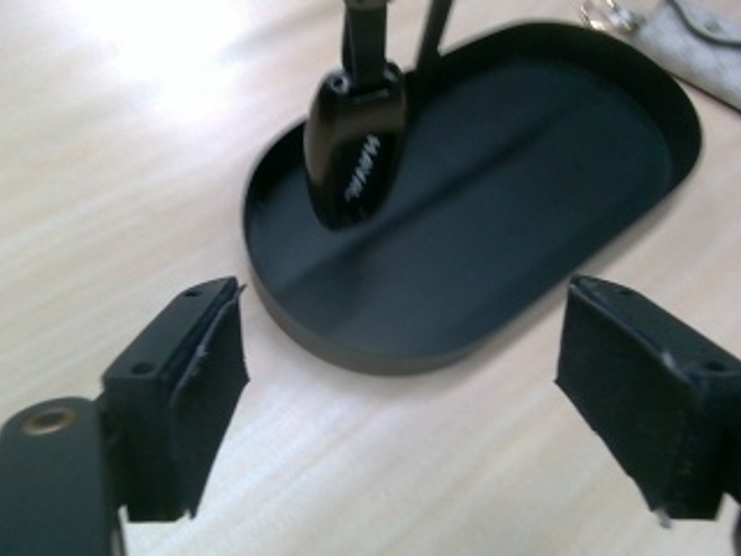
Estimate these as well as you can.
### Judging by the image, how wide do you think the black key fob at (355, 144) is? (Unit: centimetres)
Probably around 3.8 cm.

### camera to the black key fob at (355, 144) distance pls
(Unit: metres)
Its depth is about 0.189 m.

